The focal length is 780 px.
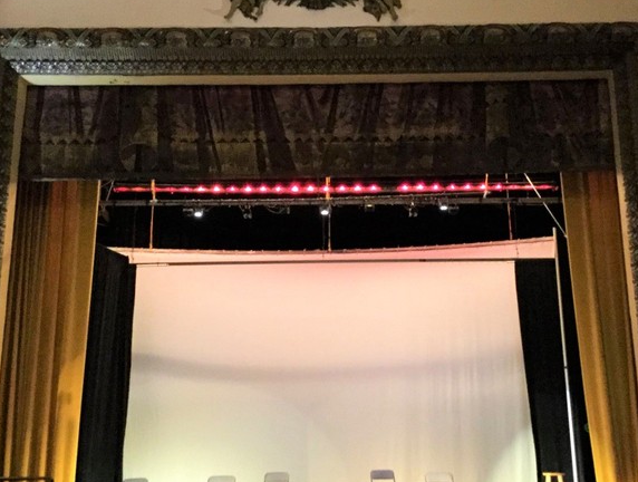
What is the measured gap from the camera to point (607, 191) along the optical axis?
264 inches

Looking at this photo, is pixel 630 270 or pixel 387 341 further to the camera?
pixel 387 341

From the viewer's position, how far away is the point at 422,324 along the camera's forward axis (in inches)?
370

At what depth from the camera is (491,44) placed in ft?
19.6

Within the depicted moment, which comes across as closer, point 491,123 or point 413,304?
point 491,123

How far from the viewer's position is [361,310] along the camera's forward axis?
9445 millimetres

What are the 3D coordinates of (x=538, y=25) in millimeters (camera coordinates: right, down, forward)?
(1682, -1657, 5940)

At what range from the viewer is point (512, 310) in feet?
30.5

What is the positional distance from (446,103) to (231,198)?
12.0 ft

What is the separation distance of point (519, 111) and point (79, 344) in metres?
4.14

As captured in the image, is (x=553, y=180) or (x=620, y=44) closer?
(x=620, y=44)

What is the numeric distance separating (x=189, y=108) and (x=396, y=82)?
67.0 inches

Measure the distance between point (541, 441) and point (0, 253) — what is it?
237 inches

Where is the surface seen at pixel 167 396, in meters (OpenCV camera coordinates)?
(-1.76, 1.81, 9.18)

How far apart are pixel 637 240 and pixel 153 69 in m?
3.95

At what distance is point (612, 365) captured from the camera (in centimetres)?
646

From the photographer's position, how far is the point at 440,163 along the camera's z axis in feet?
20.3

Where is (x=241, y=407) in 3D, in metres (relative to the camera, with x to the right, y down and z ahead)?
(-0.91, 1.95, 9.23)

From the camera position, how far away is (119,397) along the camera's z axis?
28.5 ft

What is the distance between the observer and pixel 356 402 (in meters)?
9.25

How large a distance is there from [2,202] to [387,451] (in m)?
5.25
